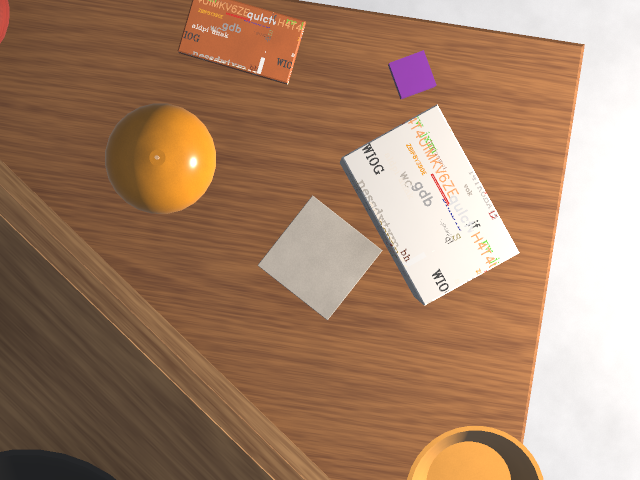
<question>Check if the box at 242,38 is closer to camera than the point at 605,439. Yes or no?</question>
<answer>Yes</answer>
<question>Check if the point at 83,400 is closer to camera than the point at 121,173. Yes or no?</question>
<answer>Yes</answer>
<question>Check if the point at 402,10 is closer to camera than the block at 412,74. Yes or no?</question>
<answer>No</answer>
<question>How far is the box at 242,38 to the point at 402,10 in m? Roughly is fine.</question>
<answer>Approx. 0.8 m</answer>
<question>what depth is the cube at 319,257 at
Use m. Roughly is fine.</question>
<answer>Approx. 1.7 m</answer>
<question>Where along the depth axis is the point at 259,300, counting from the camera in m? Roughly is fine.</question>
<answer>Approx. 1.7 m</answer>
